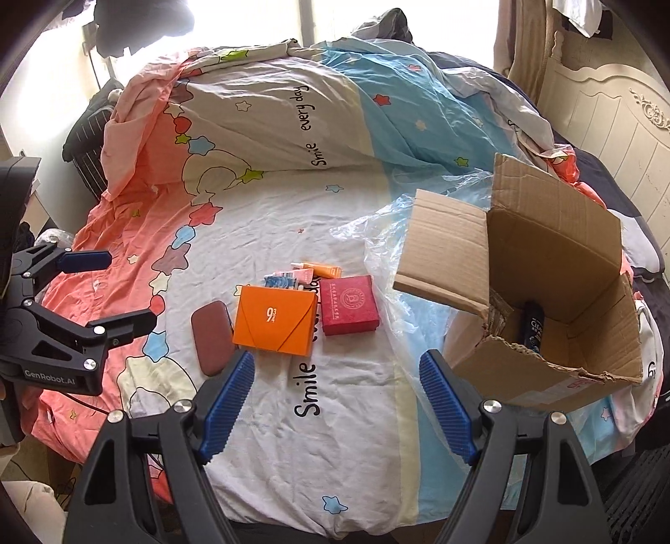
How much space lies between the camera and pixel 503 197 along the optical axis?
0.236 metres

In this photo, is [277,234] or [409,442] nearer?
[409,442]

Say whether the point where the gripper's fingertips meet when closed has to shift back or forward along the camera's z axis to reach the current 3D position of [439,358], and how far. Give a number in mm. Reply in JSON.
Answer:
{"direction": "back", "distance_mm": 26}

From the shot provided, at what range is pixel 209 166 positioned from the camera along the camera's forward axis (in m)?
0.522

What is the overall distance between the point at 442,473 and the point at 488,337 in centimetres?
19.4

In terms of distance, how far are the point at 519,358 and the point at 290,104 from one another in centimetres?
56.1

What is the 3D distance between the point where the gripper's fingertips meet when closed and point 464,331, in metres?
0.151

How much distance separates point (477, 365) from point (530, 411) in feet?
0.514

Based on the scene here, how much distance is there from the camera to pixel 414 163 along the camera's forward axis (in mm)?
496

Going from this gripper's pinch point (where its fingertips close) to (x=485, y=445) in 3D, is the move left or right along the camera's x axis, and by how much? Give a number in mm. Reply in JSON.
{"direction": "right", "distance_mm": 44}

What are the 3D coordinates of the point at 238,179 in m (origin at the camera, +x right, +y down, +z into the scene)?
(-0.231, -0.256, 0.545)

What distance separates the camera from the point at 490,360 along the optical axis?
182 millimetres

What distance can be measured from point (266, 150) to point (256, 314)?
380mm

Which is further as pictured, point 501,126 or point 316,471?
point 501,126

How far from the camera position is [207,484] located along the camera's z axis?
4.7cm

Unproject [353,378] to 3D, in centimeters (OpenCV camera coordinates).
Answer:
(2.1, 11.2, 29.8)

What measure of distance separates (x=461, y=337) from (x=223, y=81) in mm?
685

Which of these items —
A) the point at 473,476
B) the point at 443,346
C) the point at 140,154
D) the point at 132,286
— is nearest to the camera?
the point at 473,476

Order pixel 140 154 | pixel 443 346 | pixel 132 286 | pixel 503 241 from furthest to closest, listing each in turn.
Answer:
pixel 140 154 > pixel 132 286 > pixel 443 346 > pixel 503 241

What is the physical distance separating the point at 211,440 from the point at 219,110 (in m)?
0.601

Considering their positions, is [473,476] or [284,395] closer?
[473,476]

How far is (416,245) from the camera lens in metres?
0.197

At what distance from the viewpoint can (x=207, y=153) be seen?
0.491 meters

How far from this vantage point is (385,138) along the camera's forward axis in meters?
0.462

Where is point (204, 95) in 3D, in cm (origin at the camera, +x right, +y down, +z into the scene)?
(-29.1, -42.6, 39.8)

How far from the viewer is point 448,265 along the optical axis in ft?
0.613

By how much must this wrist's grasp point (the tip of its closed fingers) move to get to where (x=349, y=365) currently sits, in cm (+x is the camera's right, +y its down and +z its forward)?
(1.5, 6.0, 17.8)
